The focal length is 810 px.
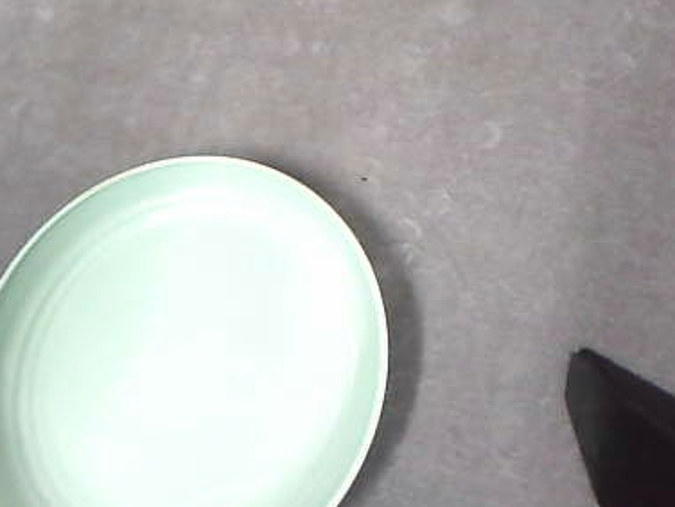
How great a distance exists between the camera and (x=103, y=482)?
37.4 cm

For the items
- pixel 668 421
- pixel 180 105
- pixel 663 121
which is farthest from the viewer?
pixel 180 105

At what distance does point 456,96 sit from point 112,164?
7.51 inches

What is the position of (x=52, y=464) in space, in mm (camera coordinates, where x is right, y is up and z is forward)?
(-133, -98, 380)

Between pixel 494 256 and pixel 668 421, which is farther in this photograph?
pixel 494 256

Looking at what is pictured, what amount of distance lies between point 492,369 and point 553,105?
135 millimetres

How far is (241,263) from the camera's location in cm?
40.3

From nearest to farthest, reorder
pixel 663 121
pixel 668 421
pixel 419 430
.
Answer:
pixel 668 421 < pixel 419 430 < pixel 663 121

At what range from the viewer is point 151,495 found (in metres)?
0.368

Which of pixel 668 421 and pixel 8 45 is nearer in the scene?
pixel 668 421

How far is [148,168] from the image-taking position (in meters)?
0.399

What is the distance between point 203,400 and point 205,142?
0.140 metres

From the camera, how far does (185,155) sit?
0.434 m

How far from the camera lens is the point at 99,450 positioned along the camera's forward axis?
37.9 cm

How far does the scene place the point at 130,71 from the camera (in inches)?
18.26

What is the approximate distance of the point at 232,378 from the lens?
38.1 cm

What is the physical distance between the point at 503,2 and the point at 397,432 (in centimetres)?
23.0

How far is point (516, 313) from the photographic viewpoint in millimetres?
369

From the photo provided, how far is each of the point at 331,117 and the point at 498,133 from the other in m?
0.086

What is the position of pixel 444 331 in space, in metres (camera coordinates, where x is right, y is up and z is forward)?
(0.047, -0.034, 0.372)

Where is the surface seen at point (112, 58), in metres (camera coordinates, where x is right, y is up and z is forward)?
(-0.135, 0.117, 0.470)

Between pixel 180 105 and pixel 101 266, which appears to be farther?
pixel 180 105

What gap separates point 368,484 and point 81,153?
0.783 ft
